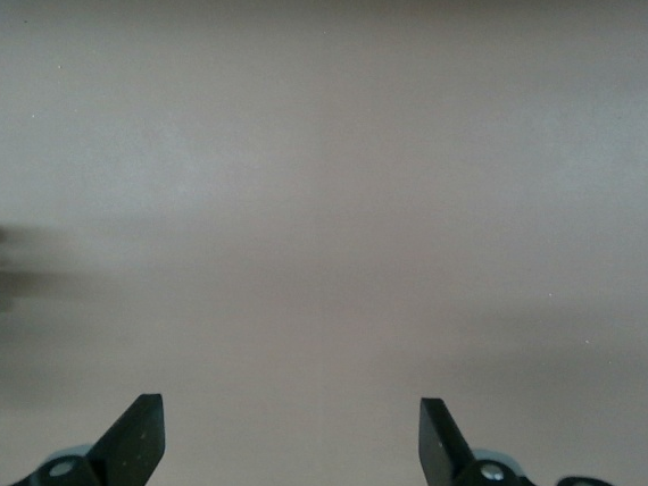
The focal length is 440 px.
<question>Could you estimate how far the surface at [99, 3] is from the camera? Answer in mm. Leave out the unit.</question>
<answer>578</answer>
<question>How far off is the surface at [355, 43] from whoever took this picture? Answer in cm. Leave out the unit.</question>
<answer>56.4</answer>
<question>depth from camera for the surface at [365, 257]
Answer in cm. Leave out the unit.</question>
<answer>57.9</answer>
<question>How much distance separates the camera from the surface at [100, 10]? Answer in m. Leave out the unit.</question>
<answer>0.578</answer>
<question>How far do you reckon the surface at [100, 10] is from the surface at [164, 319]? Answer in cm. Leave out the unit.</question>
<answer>41.9</answer>
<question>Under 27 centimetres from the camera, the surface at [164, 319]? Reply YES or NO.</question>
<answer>NO</answer>
